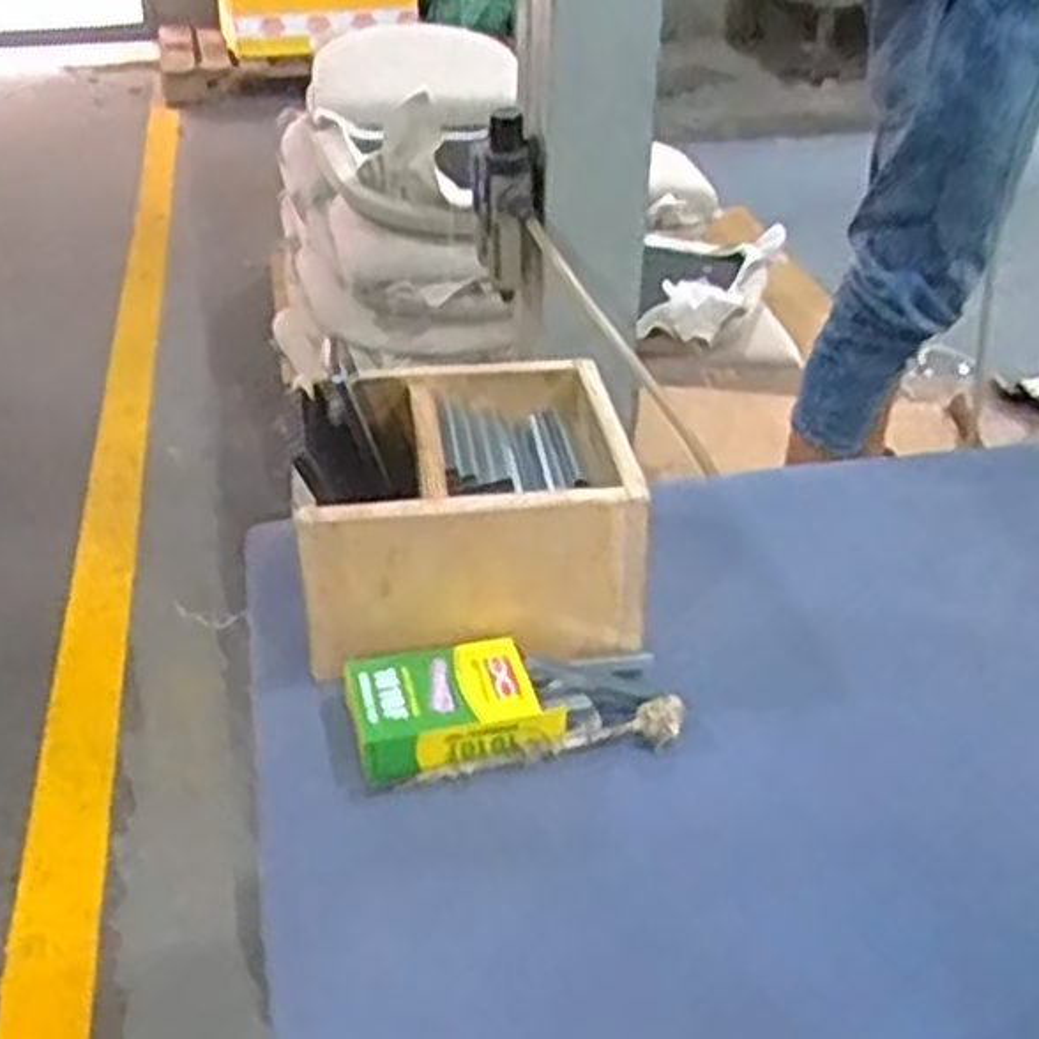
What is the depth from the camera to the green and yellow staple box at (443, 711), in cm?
76.7
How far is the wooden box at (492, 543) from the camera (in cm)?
85.1
